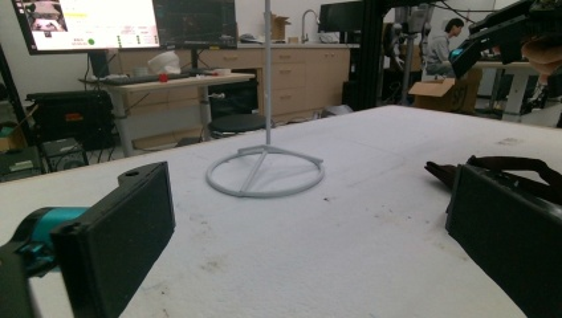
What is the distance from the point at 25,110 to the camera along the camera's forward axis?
2.208 metres

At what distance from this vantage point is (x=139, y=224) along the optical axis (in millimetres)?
76

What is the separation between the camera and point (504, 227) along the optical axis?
6.9cm

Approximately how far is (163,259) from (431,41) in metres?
4.091

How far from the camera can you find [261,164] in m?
0.369

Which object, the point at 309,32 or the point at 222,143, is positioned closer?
the point at 222,143

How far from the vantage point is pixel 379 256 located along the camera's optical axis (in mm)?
202

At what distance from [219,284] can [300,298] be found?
0.169ft

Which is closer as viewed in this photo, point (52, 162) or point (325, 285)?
point (325, 285)

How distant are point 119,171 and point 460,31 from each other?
13.535 ft

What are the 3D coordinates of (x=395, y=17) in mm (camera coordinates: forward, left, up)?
(3203, -1281, 1582)

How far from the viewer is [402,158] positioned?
379mm

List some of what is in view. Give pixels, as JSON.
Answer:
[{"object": "bow tie", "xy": [504, 170]}]

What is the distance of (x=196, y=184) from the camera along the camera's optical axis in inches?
12.41

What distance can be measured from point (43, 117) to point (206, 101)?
128.7 centimetres

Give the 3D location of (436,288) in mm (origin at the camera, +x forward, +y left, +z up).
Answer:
(174, -94, -79)

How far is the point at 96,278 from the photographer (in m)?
0.058

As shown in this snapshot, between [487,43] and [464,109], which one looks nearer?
[487,43]
